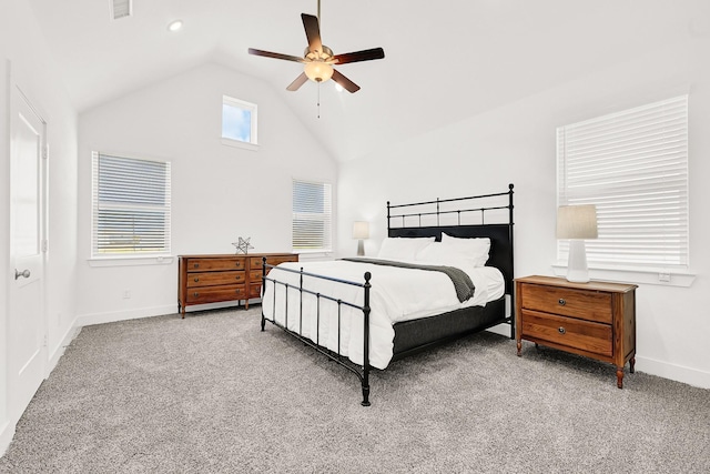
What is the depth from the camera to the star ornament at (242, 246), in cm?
525.0
